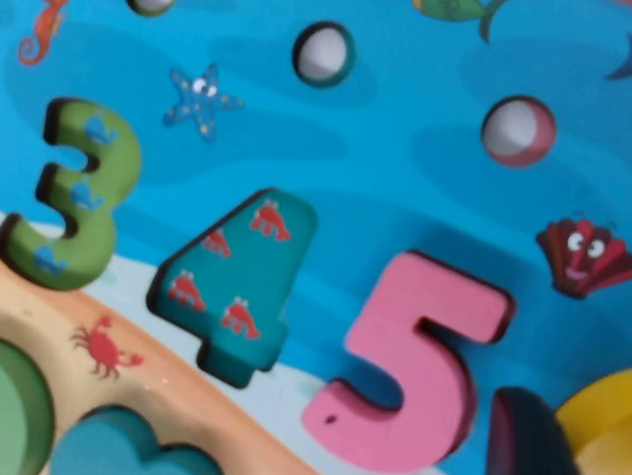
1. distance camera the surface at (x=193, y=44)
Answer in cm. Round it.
Approximately 16 cm.
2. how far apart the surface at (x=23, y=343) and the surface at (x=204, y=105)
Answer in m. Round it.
Approximately 0.07 m.
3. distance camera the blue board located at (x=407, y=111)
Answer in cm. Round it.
Approximately 15 cm.
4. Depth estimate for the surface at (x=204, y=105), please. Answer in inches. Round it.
Approximately 6 in.
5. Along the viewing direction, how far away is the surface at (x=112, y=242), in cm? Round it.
Approximately 17 cm.
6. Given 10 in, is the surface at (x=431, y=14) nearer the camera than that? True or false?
True.
